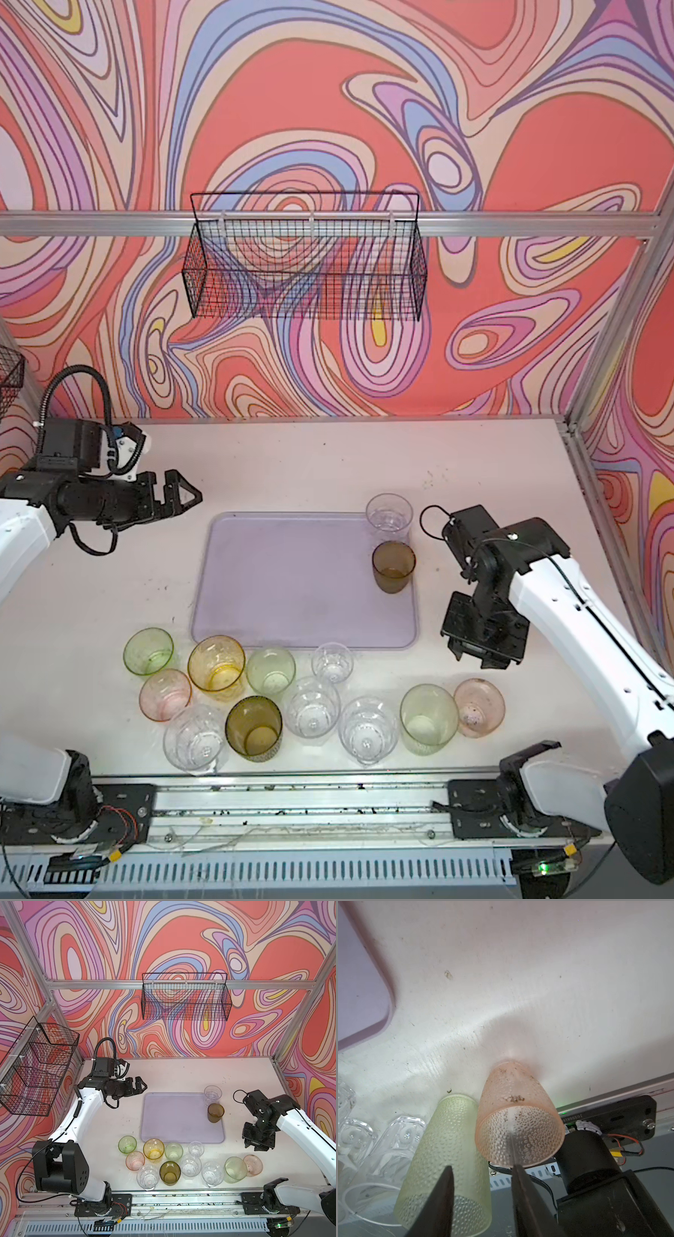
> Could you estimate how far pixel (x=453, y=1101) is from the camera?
About 21.7 cm
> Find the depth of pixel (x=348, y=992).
About 15.7 cm
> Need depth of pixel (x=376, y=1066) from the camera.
About 20.0 cm
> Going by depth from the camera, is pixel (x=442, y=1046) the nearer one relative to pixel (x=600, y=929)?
No
